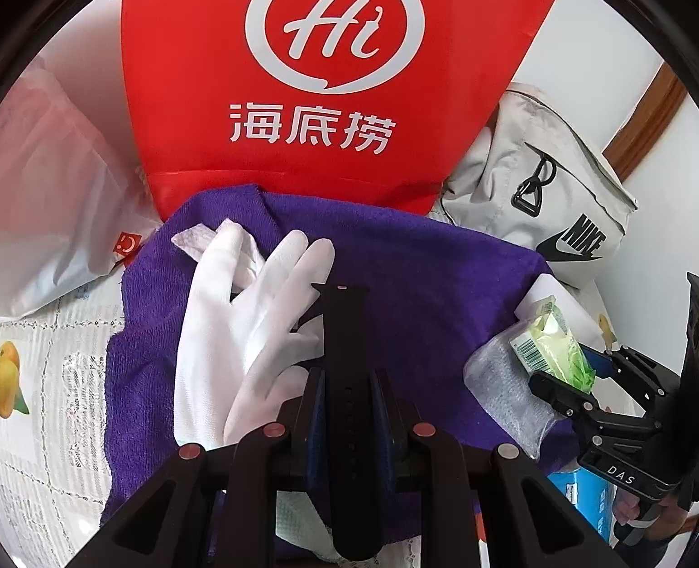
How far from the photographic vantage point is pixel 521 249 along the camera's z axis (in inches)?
9.53

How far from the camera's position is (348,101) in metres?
0.131

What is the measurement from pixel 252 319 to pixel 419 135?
0.148m

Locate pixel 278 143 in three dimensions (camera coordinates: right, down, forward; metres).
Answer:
(-0.043, -0.086, 0.150)

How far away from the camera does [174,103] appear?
0.108m

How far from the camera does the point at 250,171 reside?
0.165 meters

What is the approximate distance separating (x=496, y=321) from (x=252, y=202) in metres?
0.220

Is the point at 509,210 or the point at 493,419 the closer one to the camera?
the point at 493,419

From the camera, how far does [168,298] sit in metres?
0.122

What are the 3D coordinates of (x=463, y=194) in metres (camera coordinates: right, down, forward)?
(0.116, -0.093, 0.259)

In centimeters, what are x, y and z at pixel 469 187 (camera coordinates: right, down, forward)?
(11.9, -9.9, 24.8)

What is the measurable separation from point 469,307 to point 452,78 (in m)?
0.178

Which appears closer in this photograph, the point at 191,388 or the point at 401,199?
the point at 191,388

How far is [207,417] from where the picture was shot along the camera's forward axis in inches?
3.62

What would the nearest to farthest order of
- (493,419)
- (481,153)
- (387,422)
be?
(387,422) → (493,419) → (481,153)

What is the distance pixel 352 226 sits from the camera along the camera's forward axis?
0.202 meters

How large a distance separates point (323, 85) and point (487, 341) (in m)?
0.220

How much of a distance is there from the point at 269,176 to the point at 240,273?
0.072 m

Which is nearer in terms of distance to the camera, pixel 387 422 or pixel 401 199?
pixel 387 422

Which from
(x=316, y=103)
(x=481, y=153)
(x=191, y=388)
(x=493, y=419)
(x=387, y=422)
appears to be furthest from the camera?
(x=481, y=153)

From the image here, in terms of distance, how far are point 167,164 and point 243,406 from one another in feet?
0.517

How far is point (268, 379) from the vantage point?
0.115 m

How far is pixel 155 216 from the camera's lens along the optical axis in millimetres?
180
